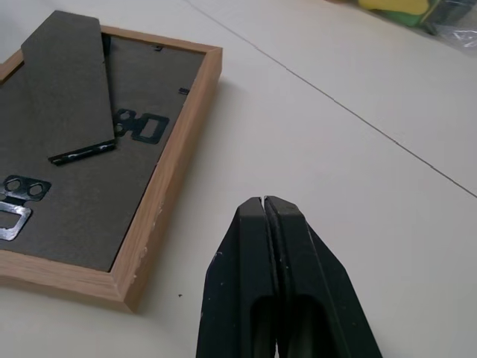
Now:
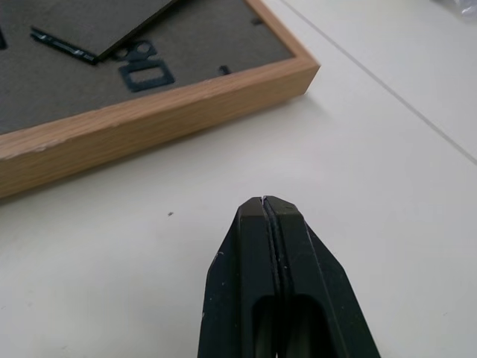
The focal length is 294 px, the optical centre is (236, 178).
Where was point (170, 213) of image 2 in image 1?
[180, 295]
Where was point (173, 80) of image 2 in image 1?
moved
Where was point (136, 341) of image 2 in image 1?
out of view
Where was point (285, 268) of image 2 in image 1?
on the gripper
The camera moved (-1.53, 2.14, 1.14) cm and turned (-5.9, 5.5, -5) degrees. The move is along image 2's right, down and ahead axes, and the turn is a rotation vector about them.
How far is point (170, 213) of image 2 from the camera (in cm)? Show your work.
Match in image 1: (180, 295)
Lens distortion: small
With the camera's turn undone = (180, 295) rotated by (5.9, -5.5, 5) degrees = (144, 257)
Disparity in y = 257 - 213 = 44 px
Pixels from centre = 257 - 178 = 79 px
Depth = (focal length × move down - pixels from centre × move ahead) / disparity = (294 × 2.14 - 79 × 1.14) / 44 = (629.16 - 90.06) / 44 = 539.1 / 44 = 12.3 cm
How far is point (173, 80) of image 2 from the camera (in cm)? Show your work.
Match in image 1: it moved, so can't triangulate
Depth ≈ 13.2 cm
